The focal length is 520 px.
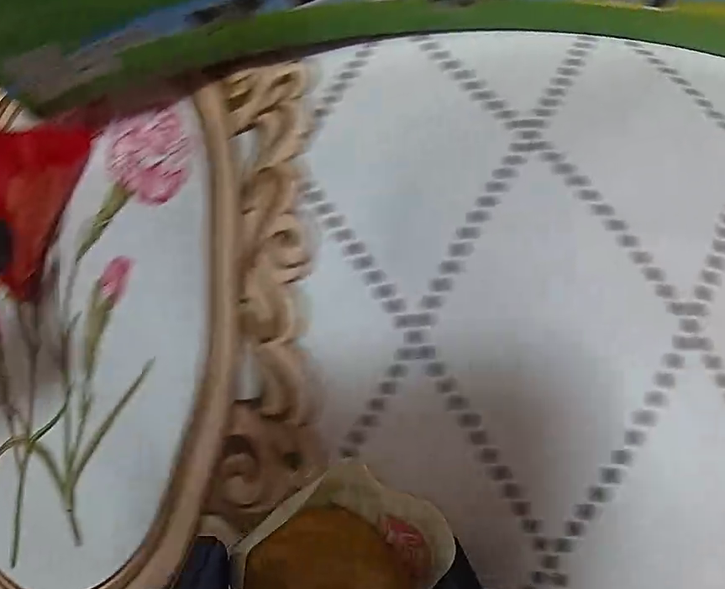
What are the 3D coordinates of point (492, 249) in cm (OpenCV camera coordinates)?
(3.4, -1.3, 13.6)

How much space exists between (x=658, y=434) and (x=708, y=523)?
0.03 m

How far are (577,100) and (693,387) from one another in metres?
0.09

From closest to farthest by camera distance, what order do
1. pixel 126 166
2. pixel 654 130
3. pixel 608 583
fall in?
pixel 608 583 < pixel 654 130 < pixel 126 166

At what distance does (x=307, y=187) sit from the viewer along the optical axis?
0.510 ft

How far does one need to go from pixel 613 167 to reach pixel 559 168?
0.02 m

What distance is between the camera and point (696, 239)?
12.4cm

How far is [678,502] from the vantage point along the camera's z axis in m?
0.10

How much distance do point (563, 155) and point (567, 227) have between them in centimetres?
2.3

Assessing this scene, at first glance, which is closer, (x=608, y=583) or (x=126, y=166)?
(x=608, y=583)

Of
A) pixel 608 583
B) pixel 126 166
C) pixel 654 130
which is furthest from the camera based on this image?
pixel 126 166

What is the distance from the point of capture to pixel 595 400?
0.12 meters

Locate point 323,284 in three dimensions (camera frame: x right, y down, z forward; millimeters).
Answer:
(-11, -3, 145)

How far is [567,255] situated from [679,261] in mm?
33

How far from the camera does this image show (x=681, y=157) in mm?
132

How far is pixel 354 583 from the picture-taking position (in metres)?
0.09

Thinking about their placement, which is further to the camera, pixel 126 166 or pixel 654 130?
pixel 126 166

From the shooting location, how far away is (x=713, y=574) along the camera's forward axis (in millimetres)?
95

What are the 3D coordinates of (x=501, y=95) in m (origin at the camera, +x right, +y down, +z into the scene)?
(0.043, -0.064, 0.151)

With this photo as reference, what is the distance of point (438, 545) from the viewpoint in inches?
3.86

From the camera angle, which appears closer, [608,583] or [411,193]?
[608,583]

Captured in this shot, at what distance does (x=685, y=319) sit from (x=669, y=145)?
5.5 cm

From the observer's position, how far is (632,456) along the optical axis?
11.1 cm
